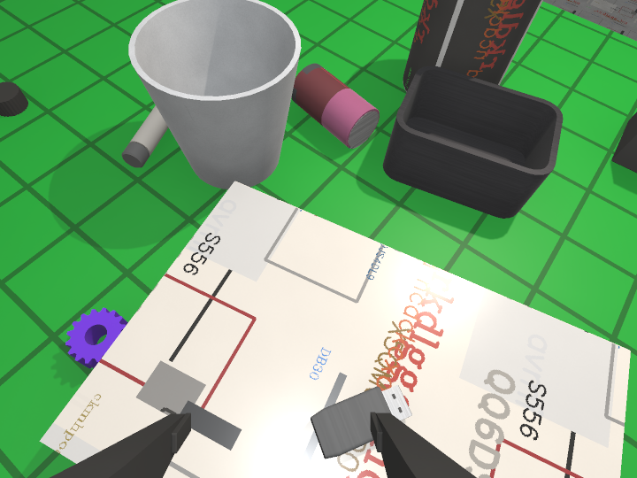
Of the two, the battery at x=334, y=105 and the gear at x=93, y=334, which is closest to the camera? The gear
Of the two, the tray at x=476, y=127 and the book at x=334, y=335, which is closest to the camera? The book
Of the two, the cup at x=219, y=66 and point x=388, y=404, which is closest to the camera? Point x=388, y=404
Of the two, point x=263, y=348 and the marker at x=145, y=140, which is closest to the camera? Point x=263, y=348
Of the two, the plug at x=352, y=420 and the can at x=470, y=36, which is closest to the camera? The plug
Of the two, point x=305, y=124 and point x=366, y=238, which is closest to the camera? Point x=366, y=238
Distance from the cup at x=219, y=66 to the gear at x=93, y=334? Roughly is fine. 18 cm
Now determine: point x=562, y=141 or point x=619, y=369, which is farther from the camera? Point x=562, y=141
